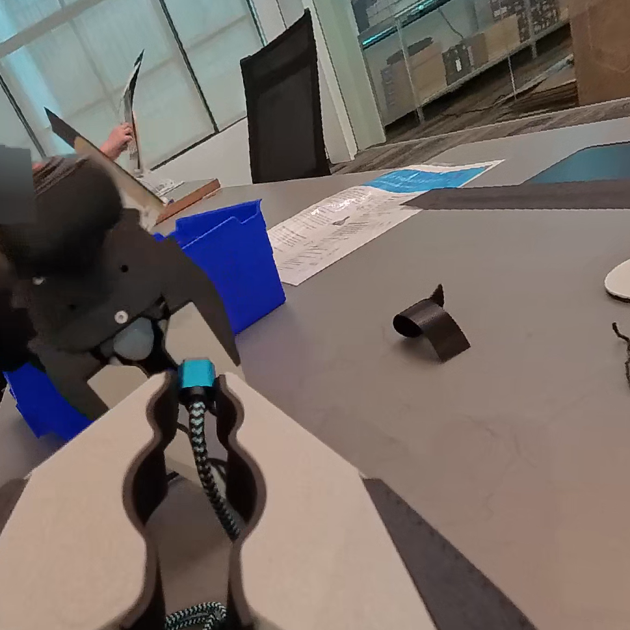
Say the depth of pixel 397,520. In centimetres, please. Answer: ~8.6 cm
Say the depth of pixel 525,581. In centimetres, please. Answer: ~19.3 cm
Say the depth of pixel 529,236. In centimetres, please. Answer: ~47.5 cm
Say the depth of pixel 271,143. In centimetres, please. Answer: ~187.5 cm
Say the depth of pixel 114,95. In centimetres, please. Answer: ~489.3 cm
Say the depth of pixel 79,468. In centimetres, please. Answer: ~8.5 cm
